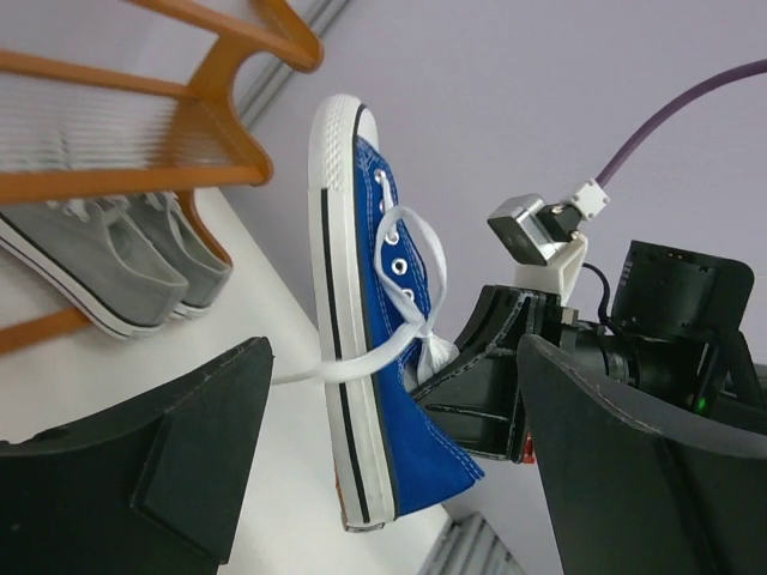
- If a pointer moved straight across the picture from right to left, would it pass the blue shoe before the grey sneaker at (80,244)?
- Yes.
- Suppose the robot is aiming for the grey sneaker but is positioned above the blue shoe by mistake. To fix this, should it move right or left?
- Left.
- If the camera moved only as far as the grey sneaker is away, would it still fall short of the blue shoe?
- No.
